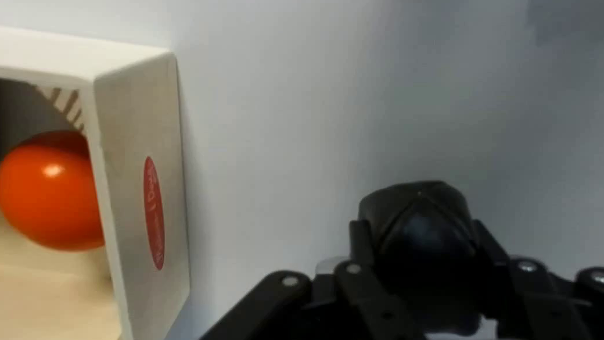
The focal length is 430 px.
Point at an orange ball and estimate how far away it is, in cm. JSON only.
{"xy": [48, 193], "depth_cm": 16.3}
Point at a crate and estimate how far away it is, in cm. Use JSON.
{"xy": [138, 123], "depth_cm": 15.8}
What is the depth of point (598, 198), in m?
0.201
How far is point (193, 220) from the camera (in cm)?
22.3
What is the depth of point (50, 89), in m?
0.193
